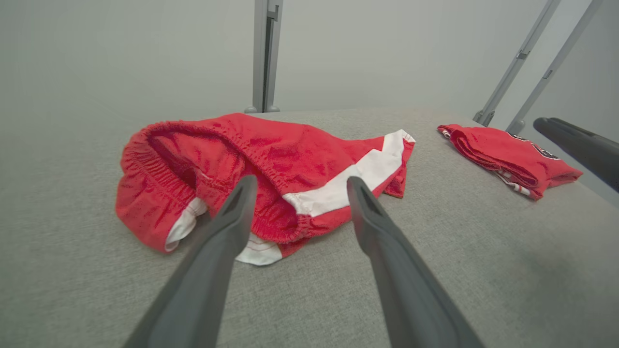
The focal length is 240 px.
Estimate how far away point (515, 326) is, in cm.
17.8
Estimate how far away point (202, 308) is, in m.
0.057
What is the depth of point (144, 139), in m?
0.161
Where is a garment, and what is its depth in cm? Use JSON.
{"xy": [187, 160], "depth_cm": 16.5}
